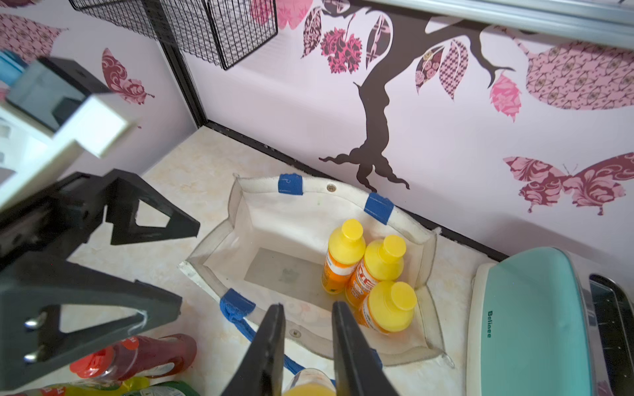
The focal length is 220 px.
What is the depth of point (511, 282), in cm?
39.1
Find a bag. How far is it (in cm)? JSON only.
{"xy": [289, 228], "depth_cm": 45.0}
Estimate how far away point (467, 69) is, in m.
0.36
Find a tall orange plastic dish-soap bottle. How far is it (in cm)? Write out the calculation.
Position in the image: (346, 242)
Edges: (327, 253), (360, 260)
Size in pixels = √((360 - 327)² + (260 - 253)²) = 34 px
Actual size ≈ 4.7 cm
Distance from the camera = focal length × actual size / size in pixels = 220 × 4.7 / 34 = 30.4 cm
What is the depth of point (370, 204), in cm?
33.6
